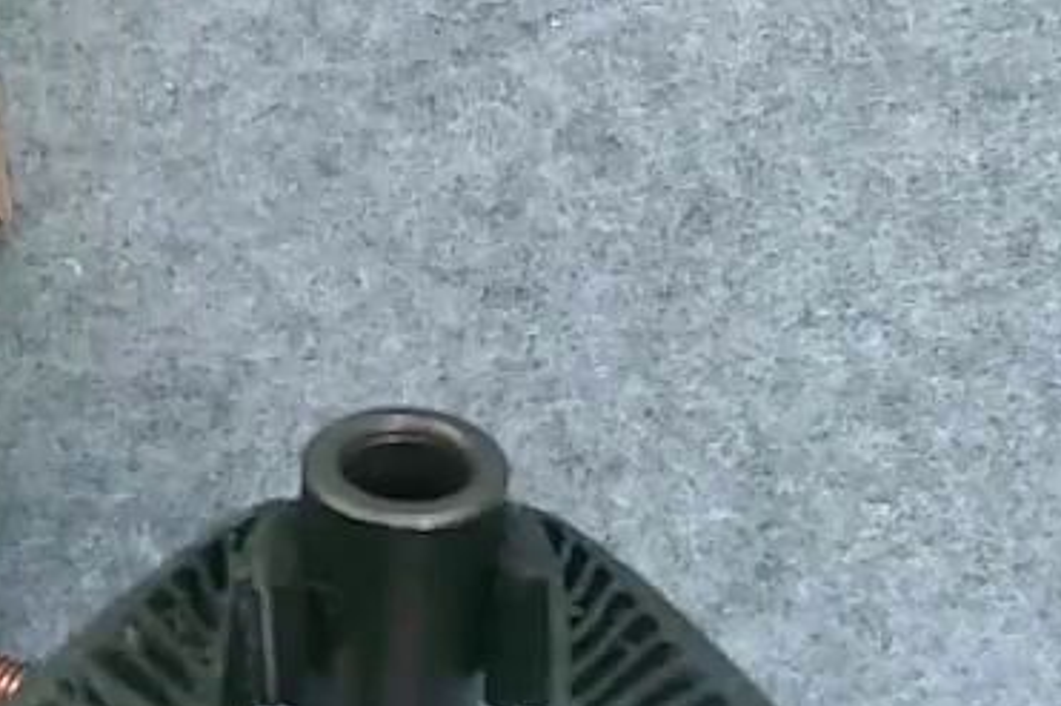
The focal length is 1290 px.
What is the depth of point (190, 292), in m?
0.206
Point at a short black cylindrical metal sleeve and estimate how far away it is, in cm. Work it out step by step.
Pixel: (401, 510)
Endpoints: (311, 601), (484, 623)
Size in the image = √((484 − 311)² + (623 − 601)²) = 174 px
Actual size ≈ 1.6 cm
Depth = focal length × actual size / size in the image = 1290 × 1.6 / 174 = 11.9 cm
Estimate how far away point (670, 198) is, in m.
0.205
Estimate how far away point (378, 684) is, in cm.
12.1
